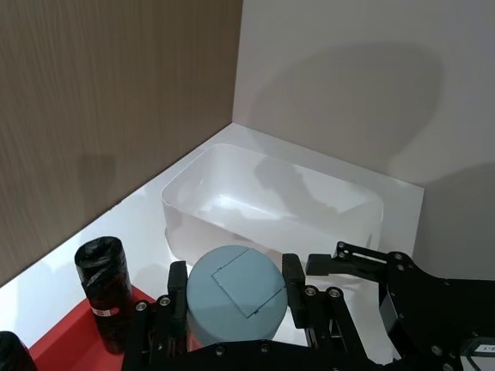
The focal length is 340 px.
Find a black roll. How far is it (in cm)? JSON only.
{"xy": [100, 261], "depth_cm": 33.1}
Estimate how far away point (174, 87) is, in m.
0.673
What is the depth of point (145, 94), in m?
0.606
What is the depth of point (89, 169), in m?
0.556
